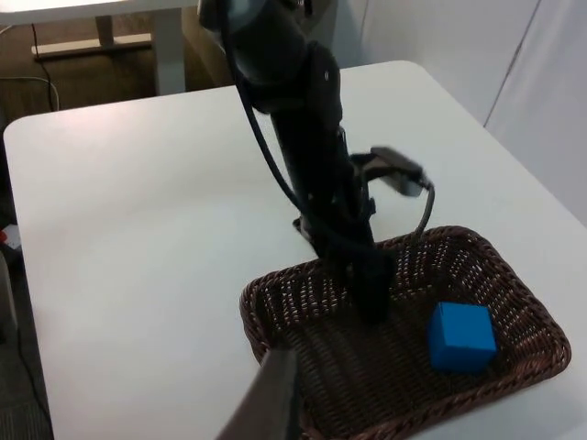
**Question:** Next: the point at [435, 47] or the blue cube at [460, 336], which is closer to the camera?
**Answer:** the blue cube at [460, 336]

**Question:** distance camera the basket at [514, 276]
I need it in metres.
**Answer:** approx. 0.606m

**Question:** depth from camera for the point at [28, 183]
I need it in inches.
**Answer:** approx. 27.6in

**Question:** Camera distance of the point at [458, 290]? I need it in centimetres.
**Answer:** approx. 65.5cm

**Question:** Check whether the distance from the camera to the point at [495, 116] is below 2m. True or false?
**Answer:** true

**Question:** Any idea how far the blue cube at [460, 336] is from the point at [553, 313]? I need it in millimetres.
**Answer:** approx. 188mm

